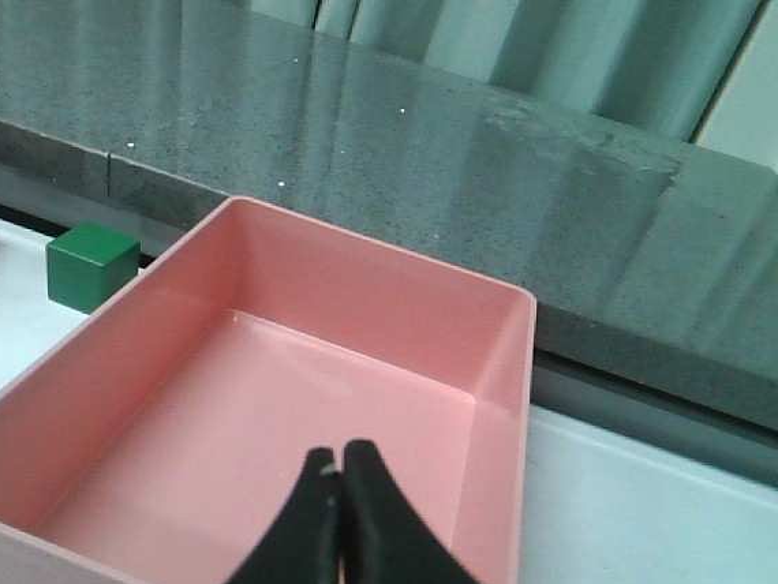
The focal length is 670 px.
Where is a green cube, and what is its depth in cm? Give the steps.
Location: (90, 259)
Opposite edges: (73, 308), (103, 226)
Span in the image = sqrt((103 - 73)^2 + (308 - 226)^2) = 87 px
Physical span: about 6.8 cm
Depth = focal length * physical span / span in the image = 670 * 6.8 / 87 = 52.4 cm
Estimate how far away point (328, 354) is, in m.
0.523
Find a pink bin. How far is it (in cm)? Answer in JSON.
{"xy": [100, 497], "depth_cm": 37.3}
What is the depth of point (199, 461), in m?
0.408
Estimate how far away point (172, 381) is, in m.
0.460
